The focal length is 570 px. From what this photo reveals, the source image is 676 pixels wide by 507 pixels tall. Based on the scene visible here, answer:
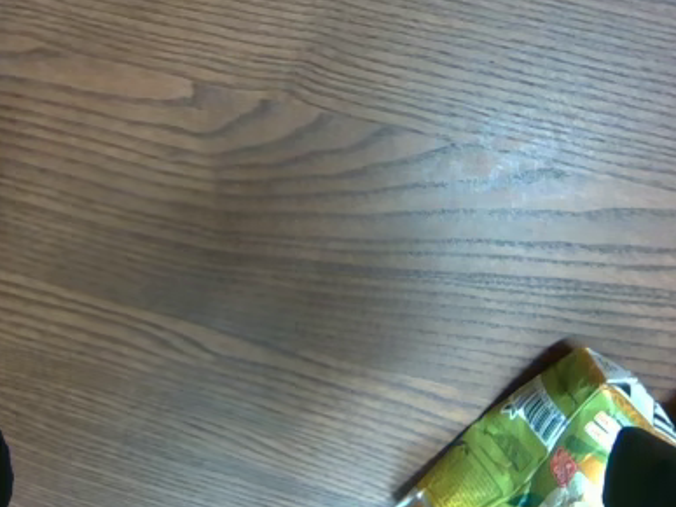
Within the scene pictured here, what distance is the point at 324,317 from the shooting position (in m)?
0.30

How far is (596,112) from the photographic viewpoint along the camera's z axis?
0.911 feet

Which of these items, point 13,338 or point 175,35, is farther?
point 13,338

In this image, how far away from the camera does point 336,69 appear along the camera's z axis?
0.28 m

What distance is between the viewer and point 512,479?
0.866ft

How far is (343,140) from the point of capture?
286mm

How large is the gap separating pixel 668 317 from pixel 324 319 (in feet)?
0.55

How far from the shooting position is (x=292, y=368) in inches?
11.82

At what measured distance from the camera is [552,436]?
0.26 m

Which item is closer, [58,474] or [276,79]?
[276,79]

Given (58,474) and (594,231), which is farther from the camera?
(58,474)

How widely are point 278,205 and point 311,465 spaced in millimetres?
142

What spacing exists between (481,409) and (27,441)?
25.6 cm

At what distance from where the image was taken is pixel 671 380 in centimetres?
29.0

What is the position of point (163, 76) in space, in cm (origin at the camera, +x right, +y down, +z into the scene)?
(-9.0, -9.1, 28.7)

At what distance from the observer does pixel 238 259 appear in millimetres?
295

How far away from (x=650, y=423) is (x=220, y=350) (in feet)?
0.67

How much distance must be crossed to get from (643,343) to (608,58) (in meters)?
0.14

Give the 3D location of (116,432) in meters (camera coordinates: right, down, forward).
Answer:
(-0.126, 0.101, 0.311)

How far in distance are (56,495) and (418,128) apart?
290mm

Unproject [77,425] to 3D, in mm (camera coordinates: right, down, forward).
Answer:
(-149, 98, 311)
